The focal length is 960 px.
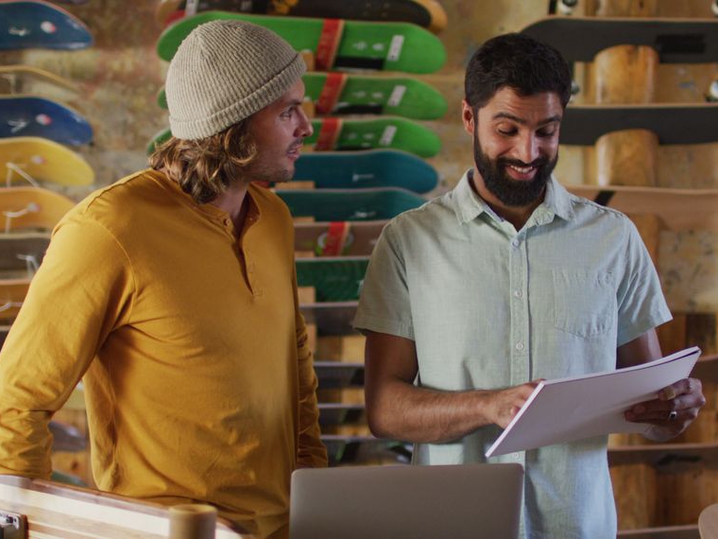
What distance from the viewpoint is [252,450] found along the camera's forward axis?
162 cm

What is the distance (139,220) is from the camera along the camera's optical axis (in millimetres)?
1530

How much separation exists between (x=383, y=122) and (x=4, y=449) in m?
1.92

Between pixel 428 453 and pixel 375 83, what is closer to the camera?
pixel 428 453

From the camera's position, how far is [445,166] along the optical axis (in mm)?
3437

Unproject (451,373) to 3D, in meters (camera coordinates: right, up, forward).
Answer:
(0.17, -0.19, 1.77)

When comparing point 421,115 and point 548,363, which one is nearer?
point 548,363

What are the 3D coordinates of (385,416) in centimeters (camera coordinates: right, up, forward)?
(5, -27, 178)

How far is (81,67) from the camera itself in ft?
11.1

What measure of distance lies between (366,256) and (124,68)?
1101 mm

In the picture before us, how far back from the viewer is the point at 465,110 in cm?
191

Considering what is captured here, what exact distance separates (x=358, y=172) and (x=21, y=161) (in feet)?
3.60

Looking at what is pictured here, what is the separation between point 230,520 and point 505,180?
963 mm

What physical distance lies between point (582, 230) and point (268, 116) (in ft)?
2.09

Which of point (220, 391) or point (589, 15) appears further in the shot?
point (589, 15)

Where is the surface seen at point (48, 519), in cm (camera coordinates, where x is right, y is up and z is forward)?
(-39, -31, 121)

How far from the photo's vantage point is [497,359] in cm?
176

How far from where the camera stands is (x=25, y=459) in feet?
4.69

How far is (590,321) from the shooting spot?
1.78m

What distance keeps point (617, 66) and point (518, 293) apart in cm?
177

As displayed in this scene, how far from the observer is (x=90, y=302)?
1456 mm
